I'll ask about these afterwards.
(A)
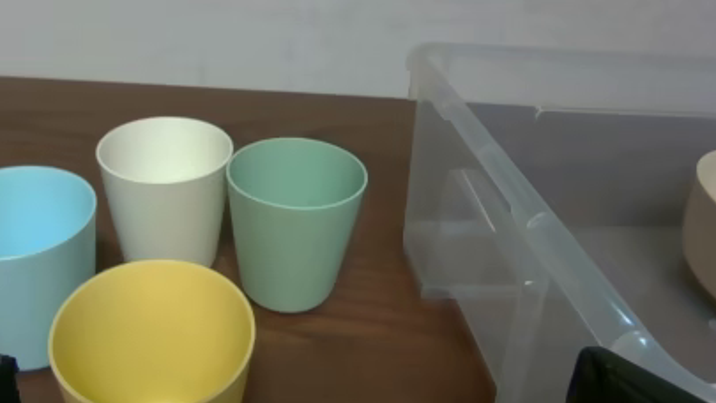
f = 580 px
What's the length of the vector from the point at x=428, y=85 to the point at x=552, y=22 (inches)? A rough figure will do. 14
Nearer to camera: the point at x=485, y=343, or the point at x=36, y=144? point at x=485, y=343
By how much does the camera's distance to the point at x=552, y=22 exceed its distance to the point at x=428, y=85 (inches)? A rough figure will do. 11
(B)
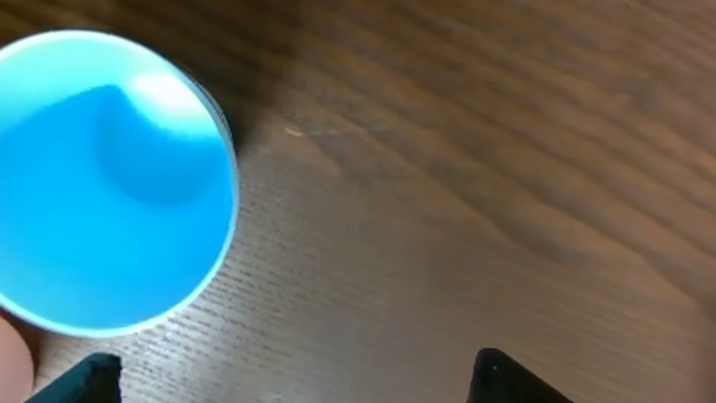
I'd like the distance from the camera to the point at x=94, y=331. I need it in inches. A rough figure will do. 5
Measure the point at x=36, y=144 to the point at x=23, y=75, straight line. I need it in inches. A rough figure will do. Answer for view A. 6
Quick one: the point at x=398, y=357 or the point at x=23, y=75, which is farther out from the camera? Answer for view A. point at x=23, y=75
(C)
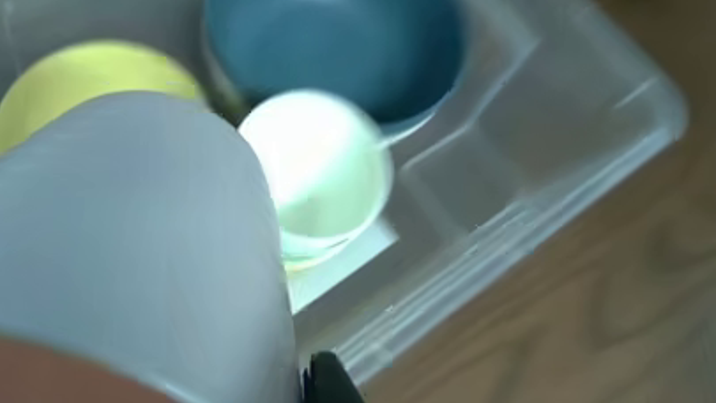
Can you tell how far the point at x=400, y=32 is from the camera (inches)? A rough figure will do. 16
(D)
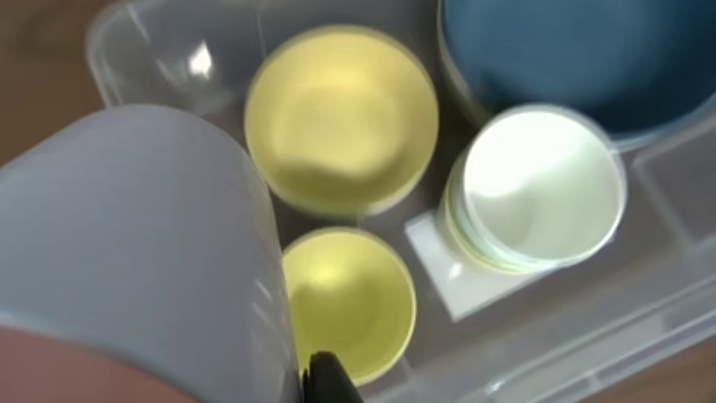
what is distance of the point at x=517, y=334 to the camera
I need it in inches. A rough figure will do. 16
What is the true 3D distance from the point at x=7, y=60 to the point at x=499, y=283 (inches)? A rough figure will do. 16
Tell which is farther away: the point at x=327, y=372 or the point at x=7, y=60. point at x=7, y=60
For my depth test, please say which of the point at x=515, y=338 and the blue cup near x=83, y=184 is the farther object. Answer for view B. point at x=515, y=338
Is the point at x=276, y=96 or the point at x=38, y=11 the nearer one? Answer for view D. point at x=276, y=96
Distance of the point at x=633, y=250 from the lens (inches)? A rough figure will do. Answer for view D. 16
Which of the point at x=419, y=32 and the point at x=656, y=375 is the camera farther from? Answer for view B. point at x=656, y=375
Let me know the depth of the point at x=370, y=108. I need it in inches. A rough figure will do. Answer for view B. 9
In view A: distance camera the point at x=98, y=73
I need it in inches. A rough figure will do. 22
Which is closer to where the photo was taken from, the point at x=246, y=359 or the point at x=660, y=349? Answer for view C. point at x=246, y=359
